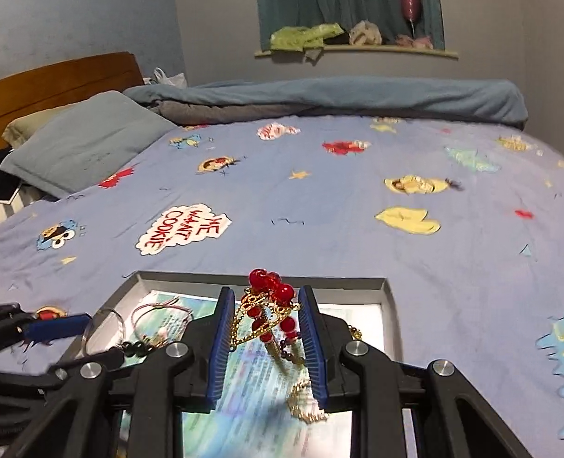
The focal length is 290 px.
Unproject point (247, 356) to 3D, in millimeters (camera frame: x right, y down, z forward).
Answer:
(-30, 116, 242)

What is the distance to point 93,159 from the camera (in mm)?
749

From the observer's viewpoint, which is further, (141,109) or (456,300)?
(141,109)

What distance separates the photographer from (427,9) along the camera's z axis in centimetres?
155.0

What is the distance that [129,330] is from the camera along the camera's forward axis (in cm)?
27.8

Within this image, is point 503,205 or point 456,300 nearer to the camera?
point 456,300

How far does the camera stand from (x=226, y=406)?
0.647ft

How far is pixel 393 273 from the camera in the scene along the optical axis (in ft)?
1.015

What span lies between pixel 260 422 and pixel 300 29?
8.347 feet

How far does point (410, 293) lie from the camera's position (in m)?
0.278

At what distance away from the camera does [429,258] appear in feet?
1.045

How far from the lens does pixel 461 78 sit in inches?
66.23

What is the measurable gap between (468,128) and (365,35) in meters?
1.584

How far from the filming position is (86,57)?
110.0 cm

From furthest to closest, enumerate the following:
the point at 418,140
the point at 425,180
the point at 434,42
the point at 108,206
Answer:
1. the point at 434,42
2. the point at 418,140
3. the point at 108,206
4. the point at 425,180

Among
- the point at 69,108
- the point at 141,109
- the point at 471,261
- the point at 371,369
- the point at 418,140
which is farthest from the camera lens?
the point at 141,109

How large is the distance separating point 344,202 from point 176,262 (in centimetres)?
28.3

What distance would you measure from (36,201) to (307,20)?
2.639m

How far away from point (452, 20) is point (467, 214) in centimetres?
214.3

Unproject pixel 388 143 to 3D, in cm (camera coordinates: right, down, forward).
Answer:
(29.4, -23.4, 72.5)

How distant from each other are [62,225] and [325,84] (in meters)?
1.040

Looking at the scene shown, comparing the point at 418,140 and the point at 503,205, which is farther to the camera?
the point at 418,140

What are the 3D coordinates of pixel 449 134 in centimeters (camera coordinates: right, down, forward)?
(54.0, -29.9, 76.4)
